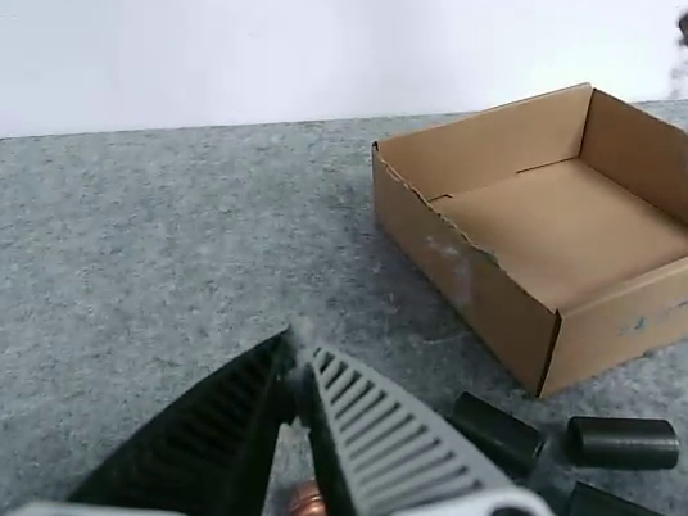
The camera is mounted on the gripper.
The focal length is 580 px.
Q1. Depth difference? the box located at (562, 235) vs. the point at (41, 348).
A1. approx. 1.8 in

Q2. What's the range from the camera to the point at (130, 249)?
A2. approx. 13.4 in

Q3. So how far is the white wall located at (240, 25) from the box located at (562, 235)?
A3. approx. 10.3 in

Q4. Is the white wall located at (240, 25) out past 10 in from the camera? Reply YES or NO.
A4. YES

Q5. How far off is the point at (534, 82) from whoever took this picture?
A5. approx. 17.5 in

